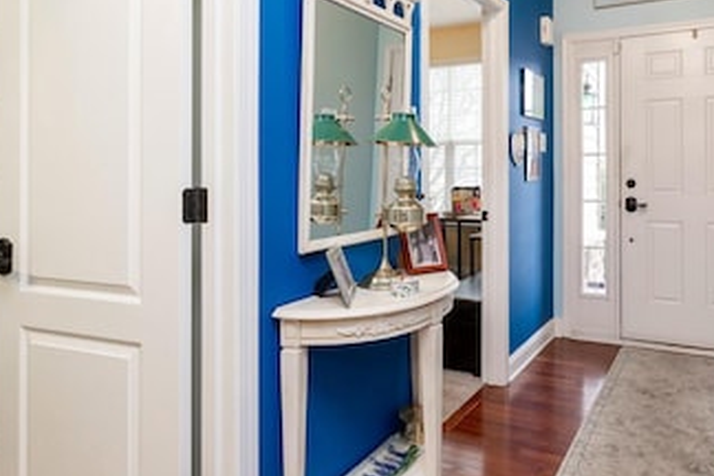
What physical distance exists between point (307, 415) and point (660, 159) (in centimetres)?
280

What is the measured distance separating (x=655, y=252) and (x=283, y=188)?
2.82 metres

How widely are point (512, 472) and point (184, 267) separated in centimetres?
153

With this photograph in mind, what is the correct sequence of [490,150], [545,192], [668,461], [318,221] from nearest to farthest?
[318,221], [668,461], [490,150], [545,192]

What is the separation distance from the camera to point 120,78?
1.50 meters

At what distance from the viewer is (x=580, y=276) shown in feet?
11.7

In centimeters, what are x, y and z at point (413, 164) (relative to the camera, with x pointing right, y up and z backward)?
(23, 29, -200)

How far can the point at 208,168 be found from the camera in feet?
4.67

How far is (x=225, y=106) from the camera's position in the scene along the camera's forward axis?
138 centimetres

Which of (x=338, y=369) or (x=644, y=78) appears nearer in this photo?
(x=338, y=369)

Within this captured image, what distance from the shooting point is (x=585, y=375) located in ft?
9.92

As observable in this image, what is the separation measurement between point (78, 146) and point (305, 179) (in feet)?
1.97

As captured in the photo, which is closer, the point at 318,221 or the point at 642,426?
the point at 318,221

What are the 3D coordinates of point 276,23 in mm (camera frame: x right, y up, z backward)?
(-206, 598, -1472)

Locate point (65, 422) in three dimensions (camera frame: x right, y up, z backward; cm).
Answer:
(-76, -48, -171)

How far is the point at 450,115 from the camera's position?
5217 mm

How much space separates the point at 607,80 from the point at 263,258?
2.91m

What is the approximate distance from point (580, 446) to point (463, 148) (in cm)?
341

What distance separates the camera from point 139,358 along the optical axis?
5.07 feet

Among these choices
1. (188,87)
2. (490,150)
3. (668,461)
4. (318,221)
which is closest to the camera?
(188,87)

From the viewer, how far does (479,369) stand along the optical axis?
3.15 m

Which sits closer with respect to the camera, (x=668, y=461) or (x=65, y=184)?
(x=65, y=184)

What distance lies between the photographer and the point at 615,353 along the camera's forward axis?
10.9 feet
